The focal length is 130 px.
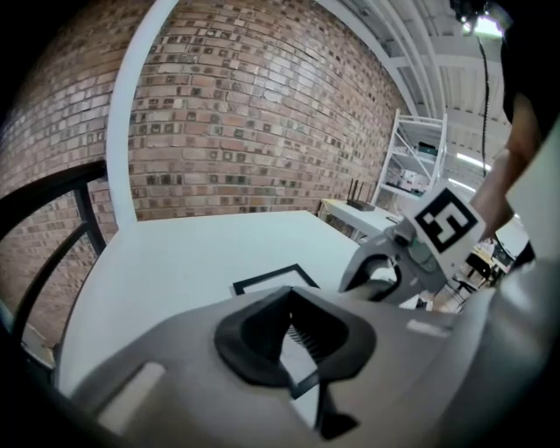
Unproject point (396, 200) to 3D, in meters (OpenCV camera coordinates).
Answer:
(1.425, -0.259, 1.339)

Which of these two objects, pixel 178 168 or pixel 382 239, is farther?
pixel 178 168

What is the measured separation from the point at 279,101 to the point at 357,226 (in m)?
0.886

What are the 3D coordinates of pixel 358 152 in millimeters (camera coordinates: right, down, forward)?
(682, -625, 1021)

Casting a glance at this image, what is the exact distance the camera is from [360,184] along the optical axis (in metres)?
1.193

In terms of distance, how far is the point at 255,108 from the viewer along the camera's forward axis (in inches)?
21.55

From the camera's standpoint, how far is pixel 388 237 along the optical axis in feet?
0.488

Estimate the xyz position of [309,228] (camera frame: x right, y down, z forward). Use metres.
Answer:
(0.103, 0.029, 0.511)

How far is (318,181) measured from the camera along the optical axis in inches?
37.90

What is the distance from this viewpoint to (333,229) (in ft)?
1.795

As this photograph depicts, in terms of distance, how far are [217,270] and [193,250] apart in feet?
0.303

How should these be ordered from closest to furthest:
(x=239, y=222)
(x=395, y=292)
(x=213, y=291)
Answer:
1. (x=395, y=292)
2. (x=213, y=291)
3. (x=239, y=222)

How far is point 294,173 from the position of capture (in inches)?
32.90

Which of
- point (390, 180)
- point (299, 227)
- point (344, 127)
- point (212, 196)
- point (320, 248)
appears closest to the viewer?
point (320, 248)

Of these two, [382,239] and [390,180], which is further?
[390,180]

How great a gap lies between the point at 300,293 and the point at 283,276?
18.7 centimetres

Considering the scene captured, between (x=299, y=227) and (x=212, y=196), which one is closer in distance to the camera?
(x=299, y=227)

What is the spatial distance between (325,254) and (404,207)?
166.5 cm

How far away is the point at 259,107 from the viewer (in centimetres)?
55.2

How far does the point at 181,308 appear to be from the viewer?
0.510ft

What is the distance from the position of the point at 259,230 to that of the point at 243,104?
2.073 ft

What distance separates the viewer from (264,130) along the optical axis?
2.056 ft

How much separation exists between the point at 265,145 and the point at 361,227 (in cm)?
76.5
